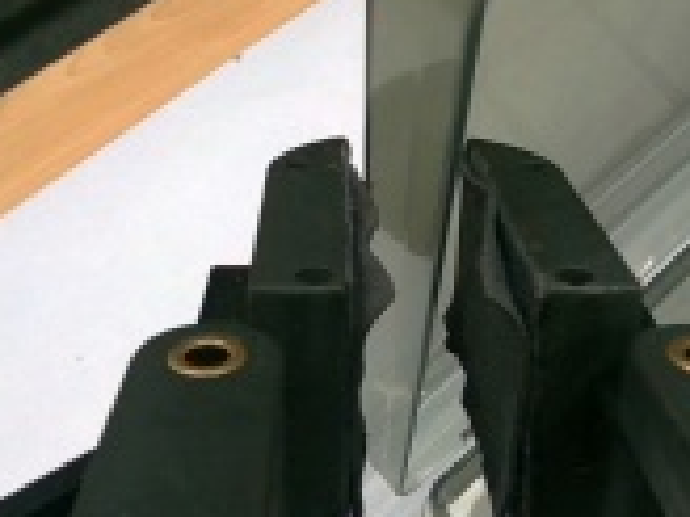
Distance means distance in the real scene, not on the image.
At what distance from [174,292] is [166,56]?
0.521 ft

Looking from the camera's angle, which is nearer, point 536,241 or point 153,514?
point 153,514

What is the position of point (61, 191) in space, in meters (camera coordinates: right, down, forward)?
(-0.098, -0.023, 0.316)

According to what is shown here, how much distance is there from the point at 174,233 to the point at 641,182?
15.7cm

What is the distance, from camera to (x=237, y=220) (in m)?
0.29

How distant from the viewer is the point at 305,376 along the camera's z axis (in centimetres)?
8.2

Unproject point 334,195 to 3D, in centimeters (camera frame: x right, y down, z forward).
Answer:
(-0.1, -0.7, 9.8)

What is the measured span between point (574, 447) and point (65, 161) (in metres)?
0.31

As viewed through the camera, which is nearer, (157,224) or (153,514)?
(153,514)

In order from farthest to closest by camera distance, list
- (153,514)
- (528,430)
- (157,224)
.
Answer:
1. (157,224)
2. (528,430)
3. (153,514)

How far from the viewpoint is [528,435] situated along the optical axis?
0.269ft

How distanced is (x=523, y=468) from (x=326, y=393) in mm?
20

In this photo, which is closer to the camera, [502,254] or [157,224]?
[502,254]

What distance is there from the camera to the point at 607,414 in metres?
0.08

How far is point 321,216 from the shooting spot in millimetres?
94

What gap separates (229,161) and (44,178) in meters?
0.09

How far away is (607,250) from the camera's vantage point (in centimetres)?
8.5

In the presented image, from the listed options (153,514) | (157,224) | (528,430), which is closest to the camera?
(153,514)

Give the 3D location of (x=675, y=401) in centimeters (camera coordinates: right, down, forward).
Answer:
(2.5, 1.1, 6.8)

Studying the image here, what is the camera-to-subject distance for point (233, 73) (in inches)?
13.48

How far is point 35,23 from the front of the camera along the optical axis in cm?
173.6

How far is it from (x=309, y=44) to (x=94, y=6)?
1.52 meters

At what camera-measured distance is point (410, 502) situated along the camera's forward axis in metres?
0.21
